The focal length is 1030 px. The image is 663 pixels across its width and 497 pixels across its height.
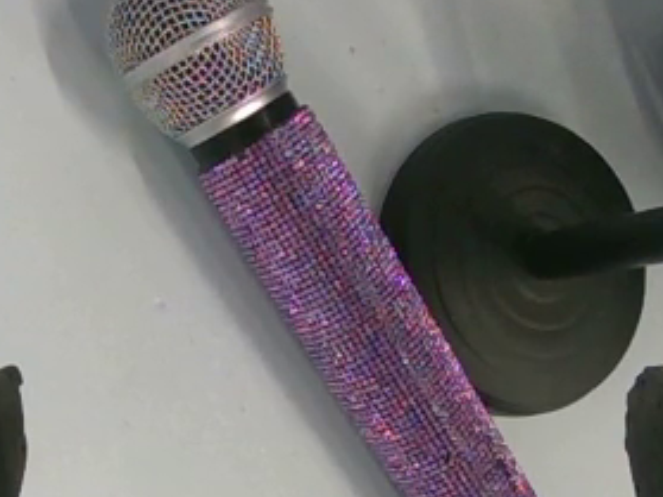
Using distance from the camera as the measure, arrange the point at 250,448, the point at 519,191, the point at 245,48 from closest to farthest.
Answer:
the point at 245,48
the point at 250,448
the point at 519,191

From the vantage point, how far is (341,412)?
341 mm

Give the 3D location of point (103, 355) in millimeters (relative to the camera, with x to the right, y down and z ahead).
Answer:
(-69, 32, 308)

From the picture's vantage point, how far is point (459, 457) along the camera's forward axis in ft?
1.04

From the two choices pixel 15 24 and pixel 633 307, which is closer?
pixel 15 24

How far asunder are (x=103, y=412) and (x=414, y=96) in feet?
0.51

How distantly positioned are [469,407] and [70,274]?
129 mm

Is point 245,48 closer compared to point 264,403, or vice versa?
point 245,48

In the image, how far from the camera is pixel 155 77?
289 millimetres

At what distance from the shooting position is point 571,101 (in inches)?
15.75

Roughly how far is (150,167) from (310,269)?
62 millimetres

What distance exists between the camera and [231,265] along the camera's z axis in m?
0.33

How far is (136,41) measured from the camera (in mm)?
288

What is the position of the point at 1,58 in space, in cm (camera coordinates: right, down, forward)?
(-9.9, -5.7, 30.7)

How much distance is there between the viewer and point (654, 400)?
13.4 centimetres

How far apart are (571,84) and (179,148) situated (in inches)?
6.45

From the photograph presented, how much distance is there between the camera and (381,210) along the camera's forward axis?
0.36m

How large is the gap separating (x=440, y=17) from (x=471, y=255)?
0.303 ft

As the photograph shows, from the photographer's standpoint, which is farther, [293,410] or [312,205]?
[293,410]

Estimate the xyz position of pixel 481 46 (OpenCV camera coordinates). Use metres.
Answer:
(0.056, -0.076, 0.384)

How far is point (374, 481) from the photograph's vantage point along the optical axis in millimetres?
343

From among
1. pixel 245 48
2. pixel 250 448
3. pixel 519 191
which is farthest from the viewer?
pixel 519 191
